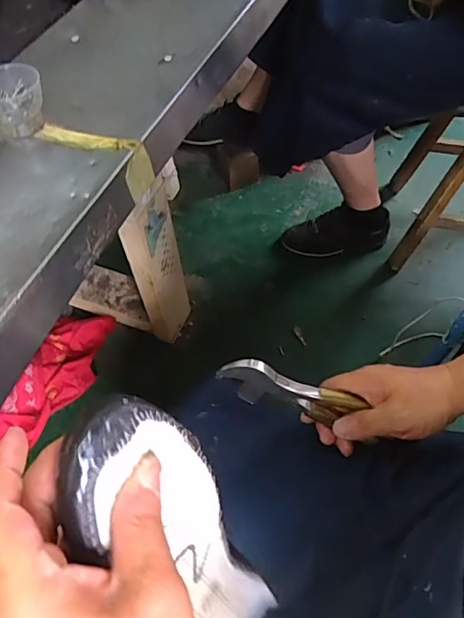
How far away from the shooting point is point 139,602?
0.20 m

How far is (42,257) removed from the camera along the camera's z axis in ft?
1.36

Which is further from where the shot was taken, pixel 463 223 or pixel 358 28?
pixel 463 223

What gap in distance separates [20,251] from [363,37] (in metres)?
0.70

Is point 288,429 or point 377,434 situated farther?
point 288,429

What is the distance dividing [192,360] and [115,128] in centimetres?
70.9

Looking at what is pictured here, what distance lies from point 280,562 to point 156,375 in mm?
718

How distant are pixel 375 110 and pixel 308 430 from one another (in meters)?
0.68

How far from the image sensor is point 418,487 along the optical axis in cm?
42.5

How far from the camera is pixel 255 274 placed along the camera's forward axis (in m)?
1.24

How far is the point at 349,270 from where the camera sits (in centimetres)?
123.0

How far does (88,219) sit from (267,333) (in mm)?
753

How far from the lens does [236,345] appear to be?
1159mm

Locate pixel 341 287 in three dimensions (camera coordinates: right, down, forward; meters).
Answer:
(0.270, -0.053, 1.216)

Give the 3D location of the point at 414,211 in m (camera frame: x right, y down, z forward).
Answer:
(0.495, -0.265, 1.334)

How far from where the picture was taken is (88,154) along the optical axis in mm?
483

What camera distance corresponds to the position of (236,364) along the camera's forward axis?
449 mm

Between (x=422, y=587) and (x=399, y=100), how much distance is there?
80.4cm

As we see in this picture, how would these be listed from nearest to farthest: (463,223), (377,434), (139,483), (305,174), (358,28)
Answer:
(139,483)
(377,434)
(358,28)
(463,223)
(305,174)

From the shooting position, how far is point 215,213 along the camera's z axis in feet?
4.51

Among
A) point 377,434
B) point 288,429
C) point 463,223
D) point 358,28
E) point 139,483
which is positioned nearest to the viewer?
point 139,483

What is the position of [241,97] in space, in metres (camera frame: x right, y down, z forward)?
(0.023, -0.542, 1.247)

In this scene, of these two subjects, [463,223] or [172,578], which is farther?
[463,223]
